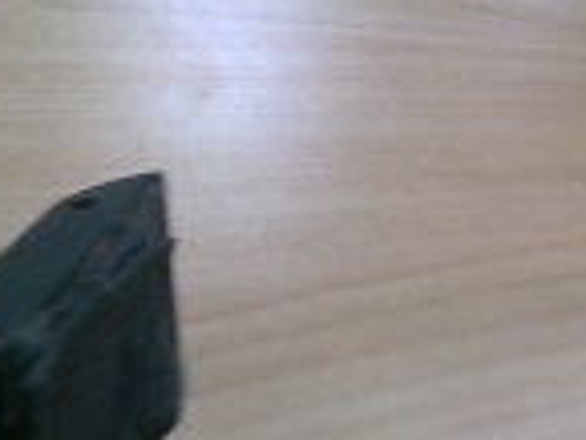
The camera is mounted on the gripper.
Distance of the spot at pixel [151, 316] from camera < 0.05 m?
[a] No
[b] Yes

[a]

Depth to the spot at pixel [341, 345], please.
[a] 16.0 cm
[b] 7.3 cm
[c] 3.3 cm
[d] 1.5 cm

[a]

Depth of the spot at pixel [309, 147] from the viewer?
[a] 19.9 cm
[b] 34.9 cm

[a]

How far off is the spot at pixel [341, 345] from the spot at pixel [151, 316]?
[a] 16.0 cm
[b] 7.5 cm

[b]

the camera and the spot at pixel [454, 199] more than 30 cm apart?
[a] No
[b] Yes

[a]

